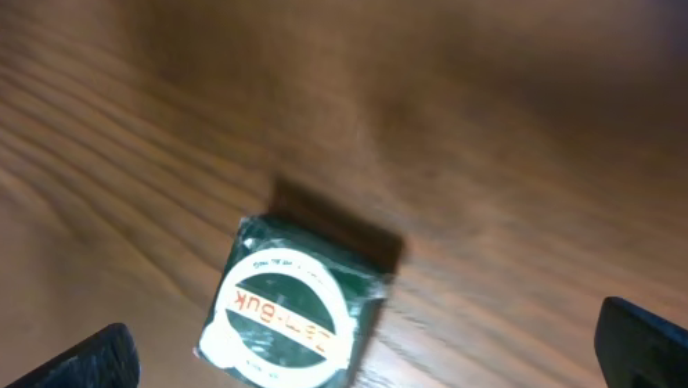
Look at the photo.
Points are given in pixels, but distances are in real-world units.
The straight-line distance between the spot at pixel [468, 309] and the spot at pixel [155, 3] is 8.2 inches.
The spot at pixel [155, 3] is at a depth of 8.8 inches.
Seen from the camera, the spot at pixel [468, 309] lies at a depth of 7.1 inches.
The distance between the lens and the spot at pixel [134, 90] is 8.9 inches.
